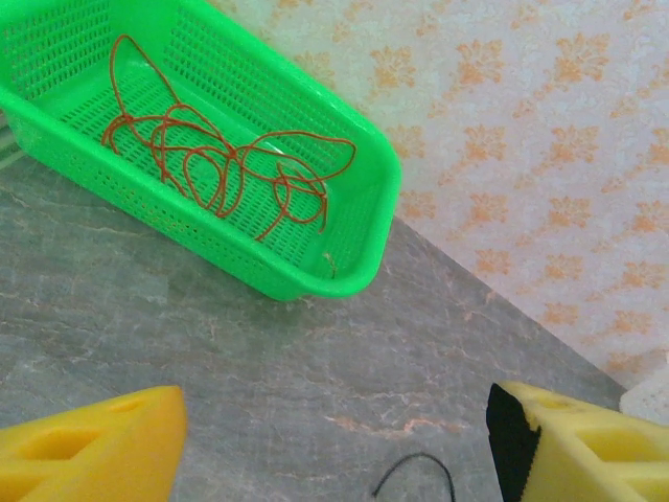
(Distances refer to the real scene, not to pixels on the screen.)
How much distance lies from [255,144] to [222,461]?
35.5cm

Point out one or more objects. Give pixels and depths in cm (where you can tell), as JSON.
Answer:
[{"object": "red cables", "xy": [232, 155]}, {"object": "green basket", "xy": [355, 280], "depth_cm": 35.7}]

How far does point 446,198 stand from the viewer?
0.558m

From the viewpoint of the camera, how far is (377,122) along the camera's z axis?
1.700 ft

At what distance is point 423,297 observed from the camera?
0.540 metres

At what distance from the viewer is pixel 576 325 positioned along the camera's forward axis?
0.632 metres

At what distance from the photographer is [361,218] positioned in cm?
45.3

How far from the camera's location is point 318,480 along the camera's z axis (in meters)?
0.351

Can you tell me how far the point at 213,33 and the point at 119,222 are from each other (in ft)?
0.797

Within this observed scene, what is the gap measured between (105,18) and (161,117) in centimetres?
10.6

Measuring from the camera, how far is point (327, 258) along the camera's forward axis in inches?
17.48

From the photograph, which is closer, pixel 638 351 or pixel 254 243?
pixel 254 243

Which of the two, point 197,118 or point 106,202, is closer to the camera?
point 106,202

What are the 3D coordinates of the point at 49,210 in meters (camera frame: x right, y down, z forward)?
(-0.241, -0.036, 0.351)

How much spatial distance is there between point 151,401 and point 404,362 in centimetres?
41.5

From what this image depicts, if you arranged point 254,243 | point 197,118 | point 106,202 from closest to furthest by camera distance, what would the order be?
point 254,243 < point 106,202 < point 197,118

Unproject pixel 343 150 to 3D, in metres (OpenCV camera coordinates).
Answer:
(0.017, -0.127, 0.514)

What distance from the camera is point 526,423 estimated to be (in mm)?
75
